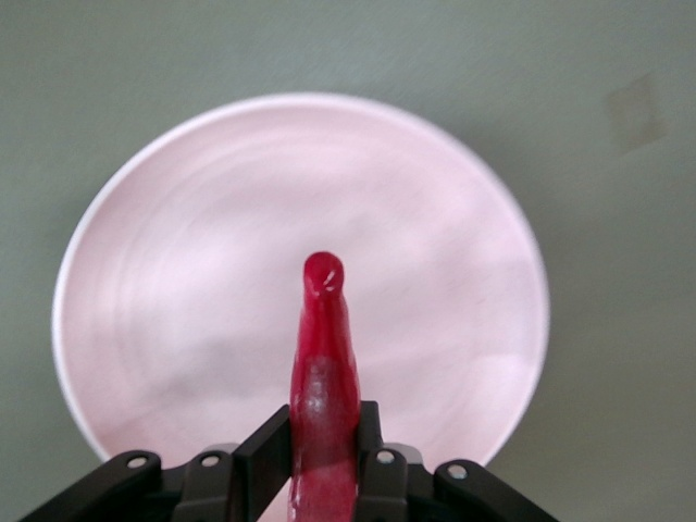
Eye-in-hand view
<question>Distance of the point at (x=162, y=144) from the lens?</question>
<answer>Its depth is about 5.6 inches.</answer>
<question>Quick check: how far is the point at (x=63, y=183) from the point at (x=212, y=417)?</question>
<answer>They're about 4.7 inches apart.</answer>
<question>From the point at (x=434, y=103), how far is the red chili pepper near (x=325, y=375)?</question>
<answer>The distance is about 4.7 inches.</answer>
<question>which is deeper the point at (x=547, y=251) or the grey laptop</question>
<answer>I don't see a grey laptop.</answer>
